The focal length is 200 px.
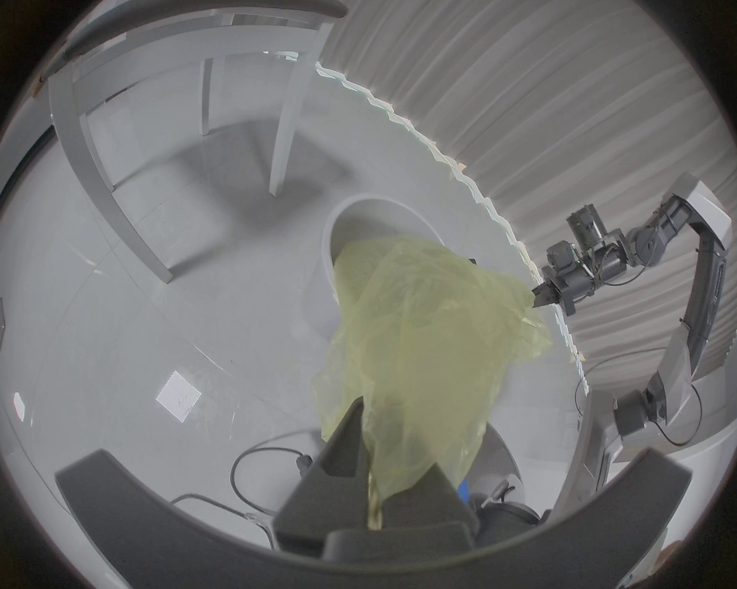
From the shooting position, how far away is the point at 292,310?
0.405 m

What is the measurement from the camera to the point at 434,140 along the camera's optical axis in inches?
40.22

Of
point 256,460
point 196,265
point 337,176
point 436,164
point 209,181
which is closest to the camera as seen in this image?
point 256,460

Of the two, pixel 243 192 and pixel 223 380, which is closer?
pixel 223 380

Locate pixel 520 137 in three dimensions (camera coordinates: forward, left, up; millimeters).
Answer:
(751, -856, 886)

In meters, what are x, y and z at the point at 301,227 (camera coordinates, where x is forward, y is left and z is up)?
(0.474, 0.169, 0.170)

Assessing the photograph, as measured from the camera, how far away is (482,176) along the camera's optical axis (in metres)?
1.052

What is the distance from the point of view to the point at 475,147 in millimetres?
944

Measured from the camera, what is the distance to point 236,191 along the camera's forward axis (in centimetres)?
41.5

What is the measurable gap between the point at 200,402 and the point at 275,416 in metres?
0.144

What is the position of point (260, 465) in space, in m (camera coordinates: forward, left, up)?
(0.274, 0.205, -0.325)

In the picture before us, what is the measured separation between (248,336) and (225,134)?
2.106 ft

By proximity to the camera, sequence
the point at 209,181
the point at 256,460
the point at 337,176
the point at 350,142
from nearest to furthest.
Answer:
1. the point at 256,460
2. the point at 209,181
3. the point at 337,176
4. the point at 350,142

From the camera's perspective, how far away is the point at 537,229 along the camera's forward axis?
3.511 feet

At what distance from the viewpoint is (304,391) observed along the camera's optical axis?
365 mm

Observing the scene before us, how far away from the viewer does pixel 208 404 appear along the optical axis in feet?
0.885

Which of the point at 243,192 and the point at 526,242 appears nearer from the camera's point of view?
the point at 243,192

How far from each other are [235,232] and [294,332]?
26.7 cm

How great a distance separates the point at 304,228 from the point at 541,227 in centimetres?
148.2

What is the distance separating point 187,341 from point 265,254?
0.242 metres

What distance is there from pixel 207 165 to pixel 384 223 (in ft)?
1.738

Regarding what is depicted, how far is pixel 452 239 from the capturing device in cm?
77.9

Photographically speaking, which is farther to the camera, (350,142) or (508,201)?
(508,201)
